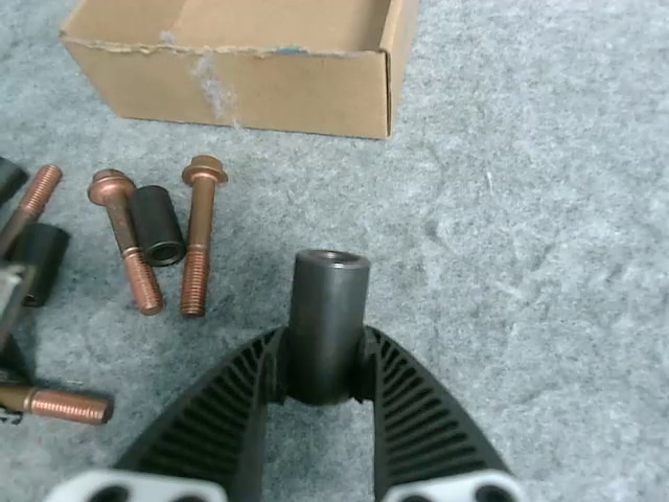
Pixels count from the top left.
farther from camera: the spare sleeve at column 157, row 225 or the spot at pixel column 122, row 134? the spot at pixel column 122, row 134
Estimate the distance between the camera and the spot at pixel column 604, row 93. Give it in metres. 0.232m
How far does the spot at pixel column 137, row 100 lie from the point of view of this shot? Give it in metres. 0.239m
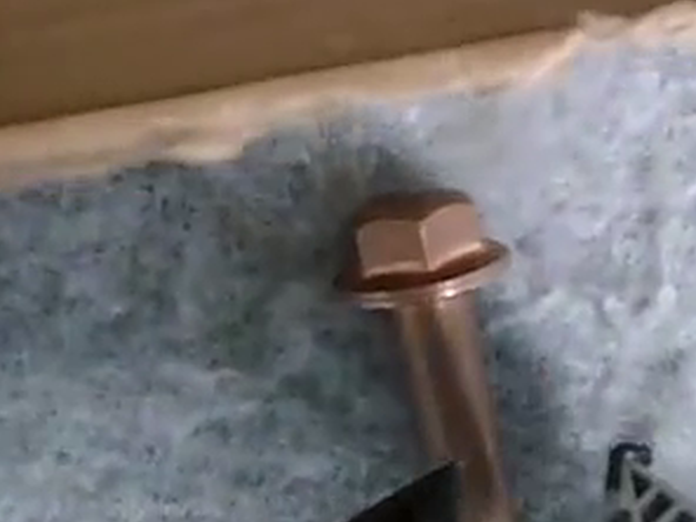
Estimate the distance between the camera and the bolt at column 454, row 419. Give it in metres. 0.128m
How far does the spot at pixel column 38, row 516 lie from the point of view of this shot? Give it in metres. 0.139m
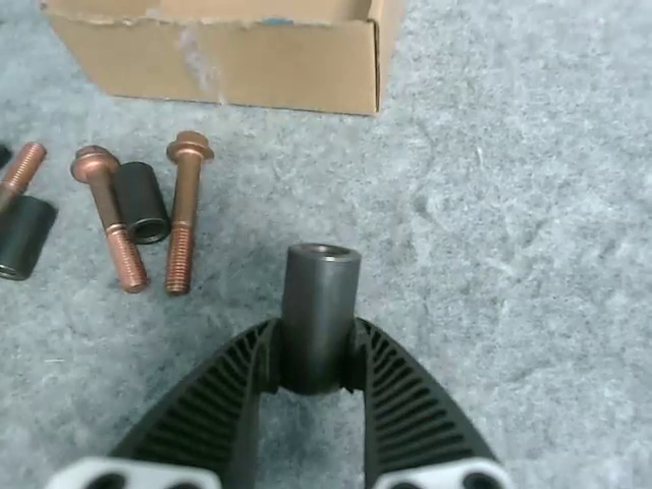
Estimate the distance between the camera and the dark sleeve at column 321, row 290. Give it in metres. 0.112m
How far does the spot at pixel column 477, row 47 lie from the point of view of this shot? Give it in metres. 0.237m
